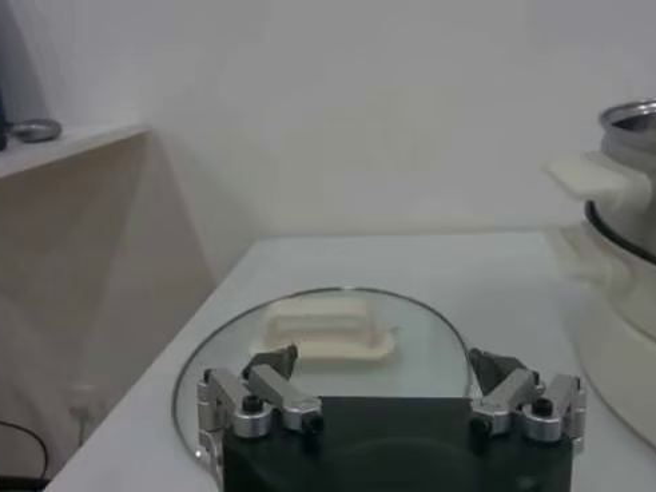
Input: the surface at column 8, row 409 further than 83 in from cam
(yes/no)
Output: no
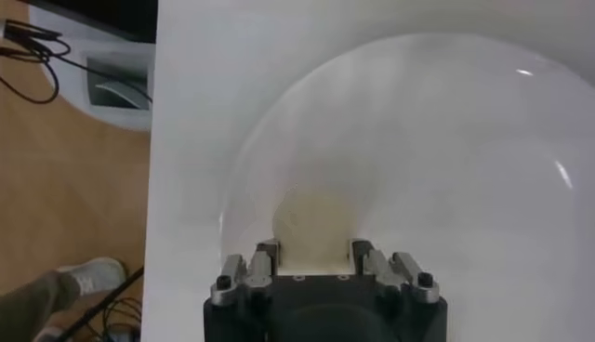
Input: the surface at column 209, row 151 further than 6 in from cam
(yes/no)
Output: yes
